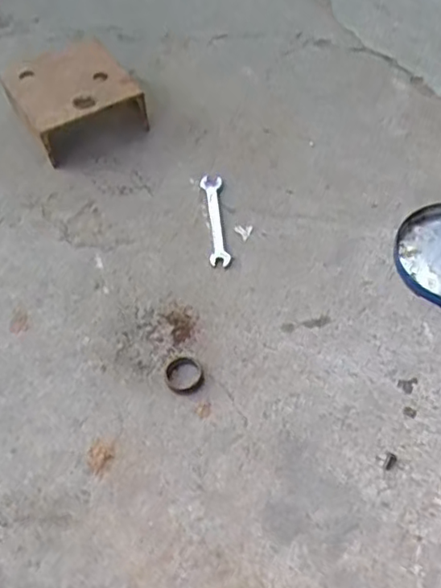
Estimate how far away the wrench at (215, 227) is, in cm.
63.7
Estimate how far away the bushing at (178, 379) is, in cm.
53.0
